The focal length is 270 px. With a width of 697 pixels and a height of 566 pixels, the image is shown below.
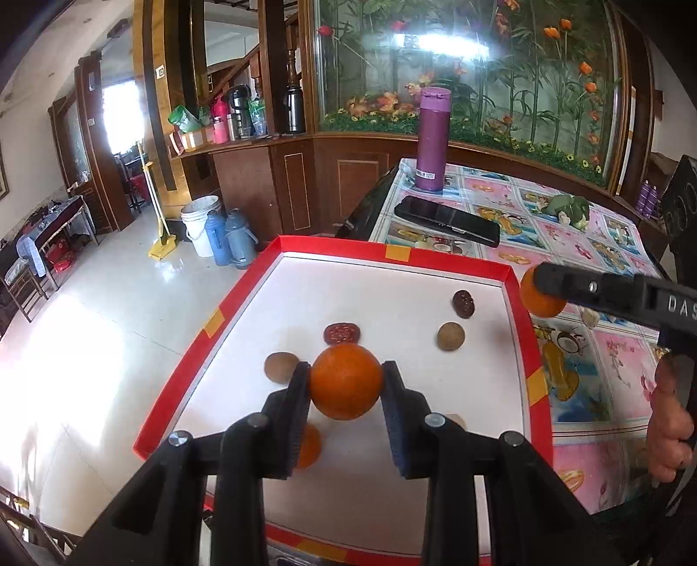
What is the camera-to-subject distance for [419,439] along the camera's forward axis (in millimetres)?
71

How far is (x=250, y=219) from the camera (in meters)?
1.579

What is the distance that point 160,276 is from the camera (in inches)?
63.54

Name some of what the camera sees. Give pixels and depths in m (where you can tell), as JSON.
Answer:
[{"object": "red-rimmed white tray", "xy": [392, 253], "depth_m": 0.273}, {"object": "purple flask", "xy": [431, 139], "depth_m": 0.436}, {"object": "green vegetable", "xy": [569, 209]}, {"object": "black phone", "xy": [447, 220], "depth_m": 0.376}]

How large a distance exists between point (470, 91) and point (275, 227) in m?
1.378

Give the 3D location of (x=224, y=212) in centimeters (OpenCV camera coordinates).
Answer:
(-78.5, -57.6, 156.4)

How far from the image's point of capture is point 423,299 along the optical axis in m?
0.249

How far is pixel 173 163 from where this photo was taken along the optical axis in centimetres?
147.1

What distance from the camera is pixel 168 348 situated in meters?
1.162

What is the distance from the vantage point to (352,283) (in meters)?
0.269

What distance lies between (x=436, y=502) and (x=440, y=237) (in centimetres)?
36.6

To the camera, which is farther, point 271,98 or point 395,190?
point 271,98

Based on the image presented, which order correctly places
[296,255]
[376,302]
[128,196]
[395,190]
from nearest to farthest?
[376,302]
[296,255]
[395,190]
[128,196]

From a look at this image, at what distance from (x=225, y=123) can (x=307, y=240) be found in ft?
5.201

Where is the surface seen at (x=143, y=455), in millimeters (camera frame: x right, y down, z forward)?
(-134, 104, 118)

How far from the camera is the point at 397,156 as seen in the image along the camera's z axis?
47.88 inches

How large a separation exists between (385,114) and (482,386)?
1.406 m
